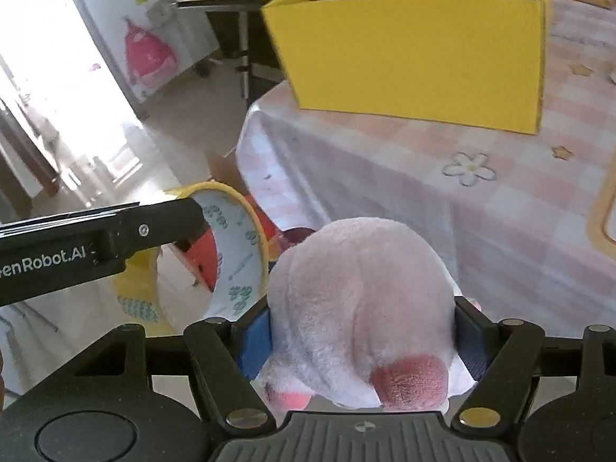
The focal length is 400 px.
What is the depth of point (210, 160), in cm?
117.1
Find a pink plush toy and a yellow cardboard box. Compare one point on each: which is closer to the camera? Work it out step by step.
Pink plush toy: at (360, 300), depth ≈ 10.9 cm
Yellow cardboard box: at (396, 29), depth ≈ 28.0 cm
Compare the depths: 10.9 < 28.0
Closer to the camera: pink plush toy
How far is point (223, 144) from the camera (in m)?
1.78
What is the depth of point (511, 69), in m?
0.27
